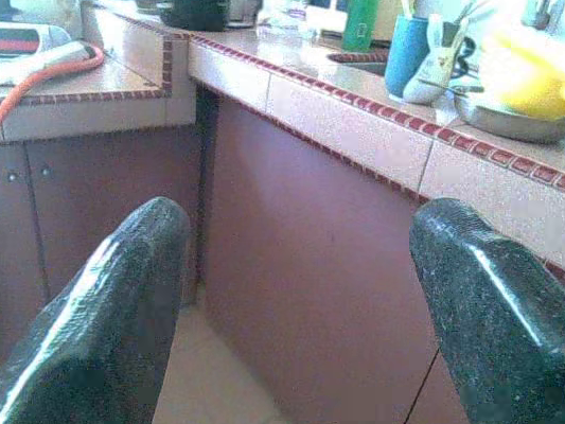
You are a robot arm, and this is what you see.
**Question:** please estimate depth for the cup at 407,54
(in cm) Tell me briefly.
**Answer:** 50.8 cm or so.

**Question:** The spot at 18,96: how much farther than the spot at 433,168, in cm? Answer in a sentence.
**Answer:** I'd say 22.1 cm.

**Question:** Check whether the spot at 175,77 lies at a greater depth than the bowl at 522,78. Answer yes or no.
**Answer:** Yes.

**Question:** The cup at 407,54 from the bowl at 522,78, distance, in cm? Answer in a sentence.
**Answer:** I'd say 13.8 cm.

